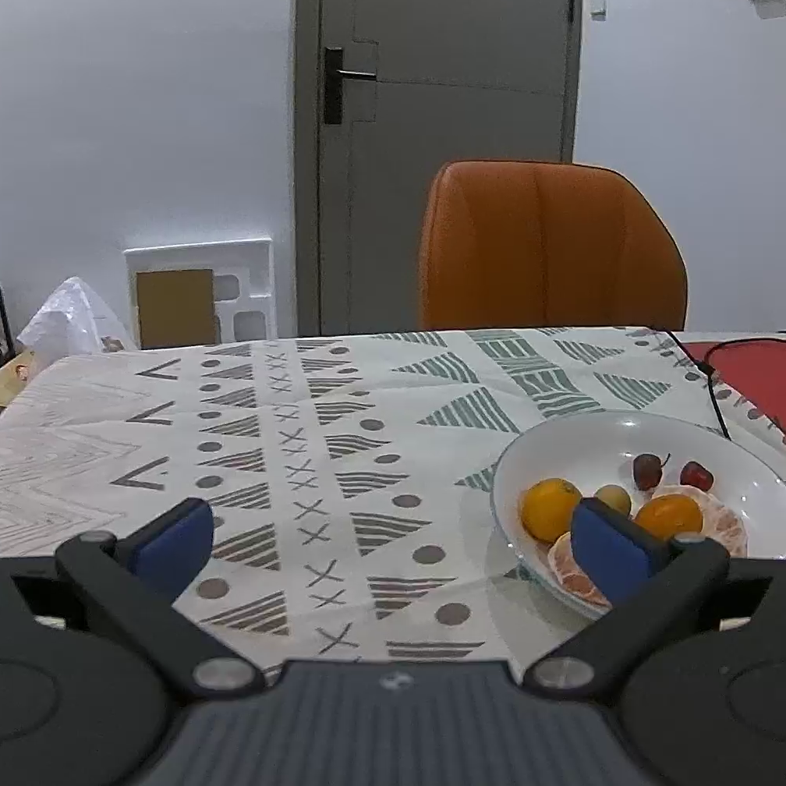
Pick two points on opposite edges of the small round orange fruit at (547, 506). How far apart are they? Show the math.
True size ≈ 3.8 cm
Edge pixels: (536, 538), (558, 478)
Size in the image = √((558 - 536)² + (538 - 478)²) = 64 px
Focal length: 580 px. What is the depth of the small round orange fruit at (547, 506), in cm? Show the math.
Distance from the camera = focal length · true size / size in the image = 580 · 3.8 / 64 = 34.4 cm
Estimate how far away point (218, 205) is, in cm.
167.5
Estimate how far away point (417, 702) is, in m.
0.055
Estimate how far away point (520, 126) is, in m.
1.742
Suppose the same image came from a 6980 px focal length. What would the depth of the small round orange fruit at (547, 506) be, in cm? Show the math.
Distance from the camera = focal length · true size / size in the image = 6980 · 3.8 / 64 = 414.4 cm
